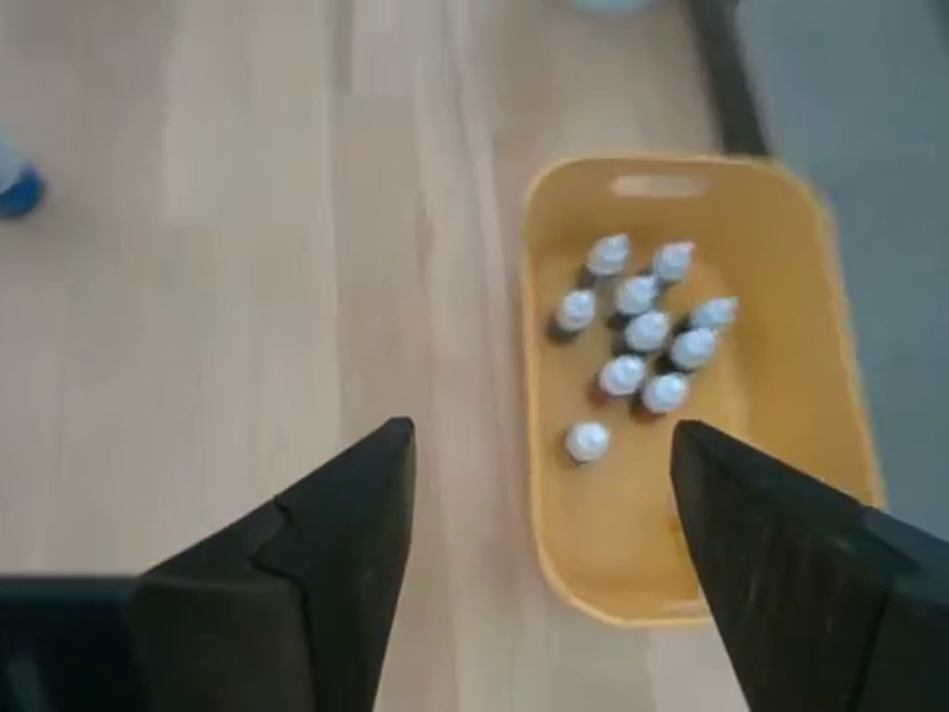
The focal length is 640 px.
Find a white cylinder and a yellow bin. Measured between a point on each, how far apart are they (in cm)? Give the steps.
White cylinder: pixel (645, 333), depth ~ 31.2 cm
Yellow bin: pixel (777, 394), depth ~ 31.5 cm
Offset in the image plane ~ 7.3 cm
Depth offset = 31.5 - 31.2 = 0.3 cm
Total distance = sqrt(offset in the image plane**2 + depth offset**2) = sqrt(7.3**2 + 0.3**2) = 7.3 cm
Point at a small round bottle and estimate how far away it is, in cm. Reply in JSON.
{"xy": [588, 434], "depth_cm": 29.3}
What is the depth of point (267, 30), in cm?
38.8
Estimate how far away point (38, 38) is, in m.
0.370
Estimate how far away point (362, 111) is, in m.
0.378
